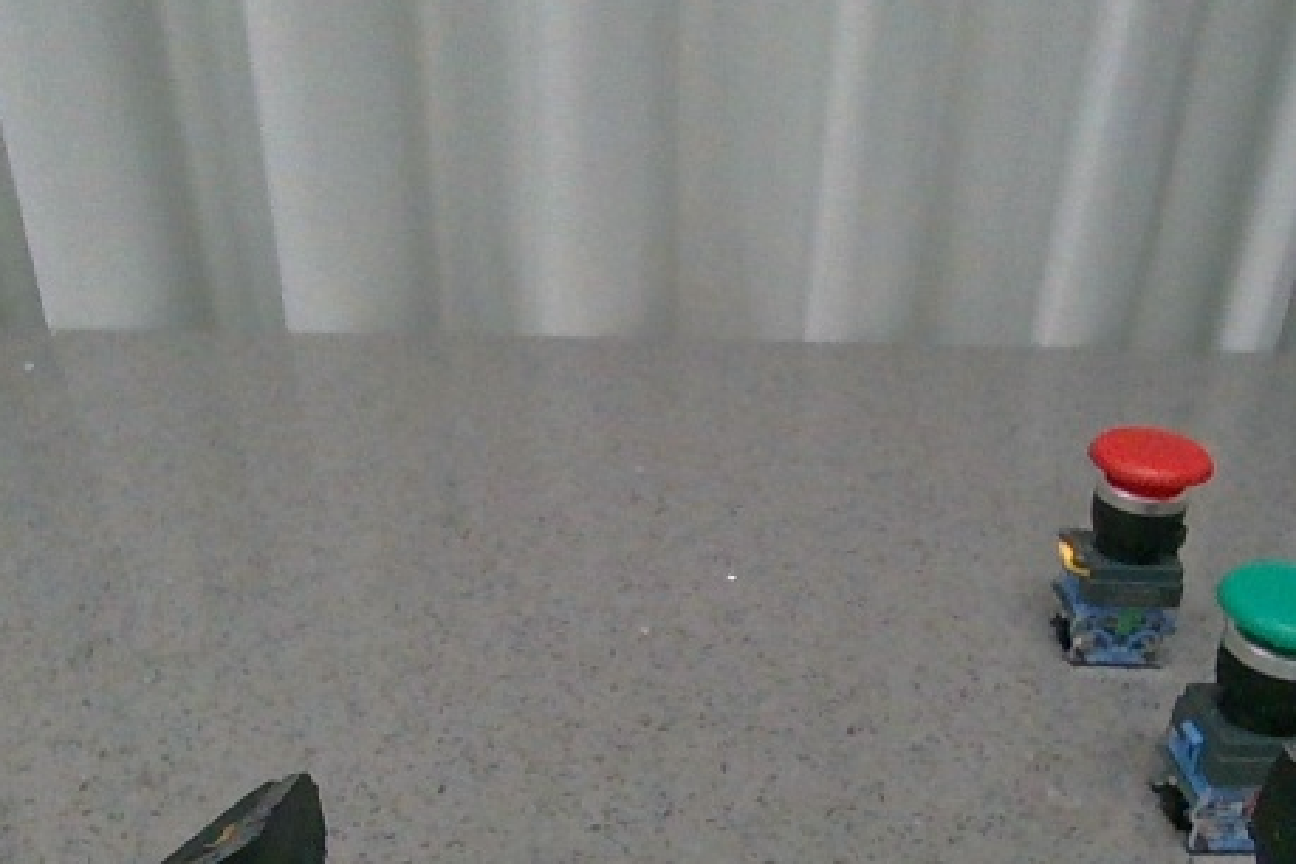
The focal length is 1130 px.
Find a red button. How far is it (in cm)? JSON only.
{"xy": [1147, 461], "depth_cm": 35.4}
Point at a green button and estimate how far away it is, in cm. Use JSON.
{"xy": [1291, 605], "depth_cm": 28.5}
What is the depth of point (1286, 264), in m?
0.66
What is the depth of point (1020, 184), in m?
0.66
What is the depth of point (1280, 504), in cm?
49.9
